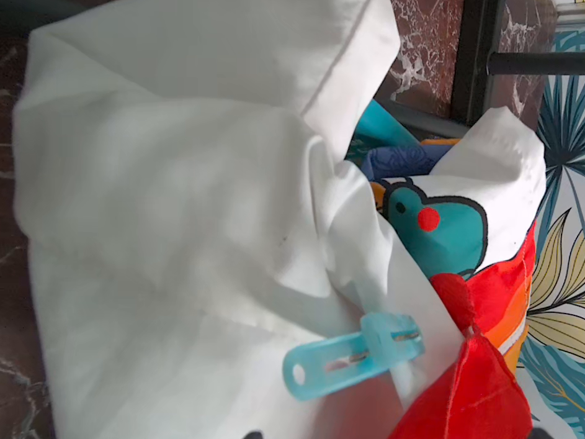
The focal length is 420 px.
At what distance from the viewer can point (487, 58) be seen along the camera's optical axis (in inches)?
16.77

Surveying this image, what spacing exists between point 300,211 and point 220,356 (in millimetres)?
49

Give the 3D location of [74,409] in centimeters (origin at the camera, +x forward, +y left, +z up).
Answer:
(14.6, 6.2, -5.3)

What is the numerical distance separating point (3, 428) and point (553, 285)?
78.8 centimetres

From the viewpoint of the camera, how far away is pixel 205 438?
0.459ft

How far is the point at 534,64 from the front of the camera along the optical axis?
39.4cm

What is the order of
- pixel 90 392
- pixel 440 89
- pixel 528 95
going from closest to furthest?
pixel 90 392 < pixel 440 89 < pixel 528 95

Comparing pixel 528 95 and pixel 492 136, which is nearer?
pixel 492 136

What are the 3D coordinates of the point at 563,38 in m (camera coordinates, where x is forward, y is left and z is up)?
(0.729, -0.542, 0.343)

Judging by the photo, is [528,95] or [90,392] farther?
[528,95]

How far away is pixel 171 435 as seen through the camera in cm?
14.0

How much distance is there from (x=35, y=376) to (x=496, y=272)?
0.23 meters

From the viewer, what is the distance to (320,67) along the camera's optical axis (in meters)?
0.17

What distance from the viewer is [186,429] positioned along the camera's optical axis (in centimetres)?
14.0

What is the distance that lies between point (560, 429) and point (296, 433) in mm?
790

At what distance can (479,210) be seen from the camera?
18.0 cm

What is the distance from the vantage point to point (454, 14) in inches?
16.92

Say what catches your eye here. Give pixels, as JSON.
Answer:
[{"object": "teal clothespin", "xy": [352, 359]}]
